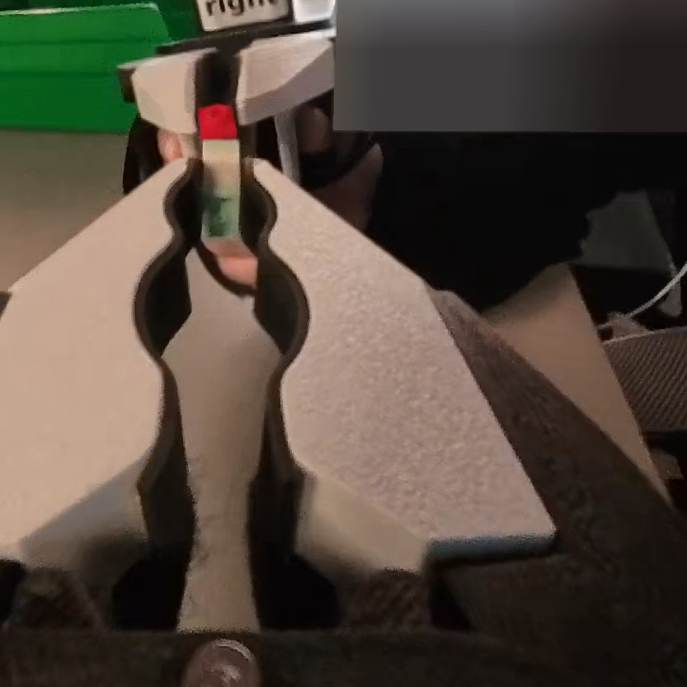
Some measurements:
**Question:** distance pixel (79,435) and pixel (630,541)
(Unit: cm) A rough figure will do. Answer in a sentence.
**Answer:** Between pixel (79,435) and pixel (630,541), the distance is 6 centimetres.

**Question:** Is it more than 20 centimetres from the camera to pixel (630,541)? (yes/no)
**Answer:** no

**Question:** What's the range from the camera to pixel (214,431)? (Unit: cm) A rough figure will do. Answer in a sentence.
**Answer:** Judging by eye, pixel (214,431) is 26 centimetres from the camera.

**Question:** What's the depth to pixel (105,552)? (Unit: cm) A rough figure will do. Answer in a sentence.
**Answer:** From the viewpoint of this photo, pixel (105,552) is 7 centimetres away.

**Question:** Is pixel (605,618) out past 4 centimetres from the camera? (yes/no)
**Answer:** yes

